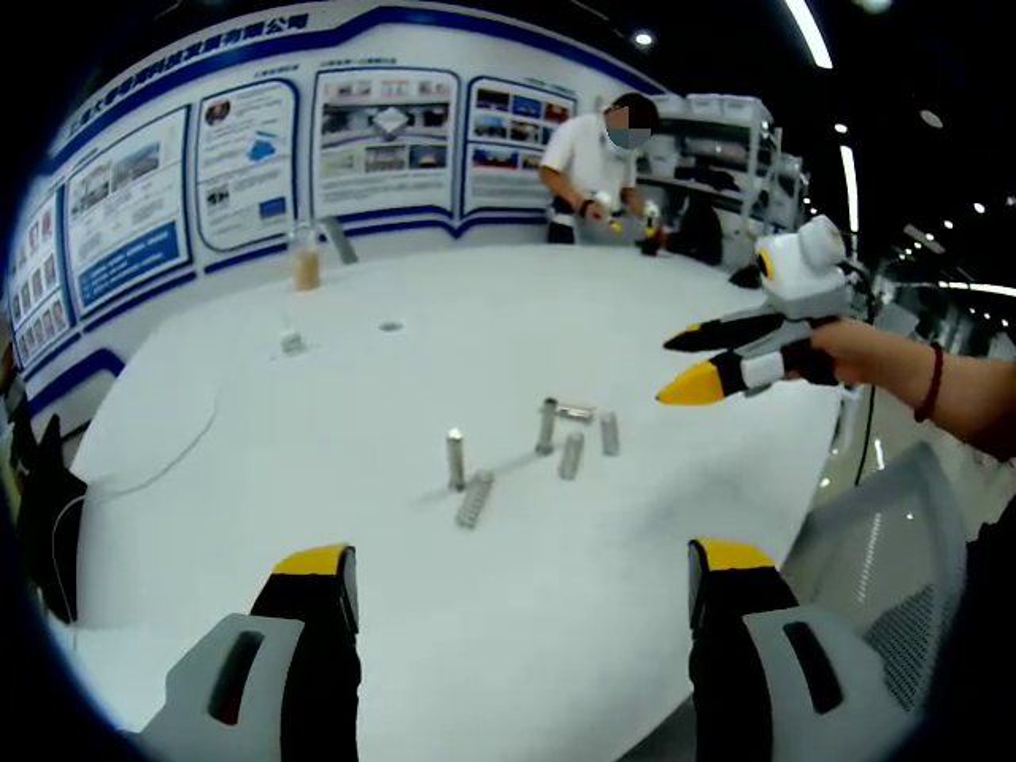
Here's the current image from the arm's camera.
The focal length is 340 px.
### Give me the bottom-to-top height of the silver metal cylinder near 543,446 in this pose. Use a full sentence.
In this pose, the height of the silver metal cylinder near 543,446 is 2.2 inches.

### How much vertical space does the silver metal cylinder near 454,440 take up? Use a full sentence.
The silver metal cylinder near 454,440 rises 2.2 inches from the table.

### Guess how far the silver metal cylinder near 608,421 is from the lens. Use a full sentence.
Relative to the camera, the silver metal cylinder near 608,421 sits at a depth of 13.9 inches.

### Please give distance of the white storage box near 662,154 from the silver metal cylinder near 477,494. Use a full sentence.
Taking depth into account, the white storage box near 662,154 and the silver metal cylinder near 477,494 are 115.1 inches apart.

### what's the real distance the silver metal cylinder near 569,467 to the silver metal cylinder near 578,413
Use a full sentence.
The distance from the silver metal cylinder near 569,467 to the silver metal cylinder near 578,413 is 3.1 inches.

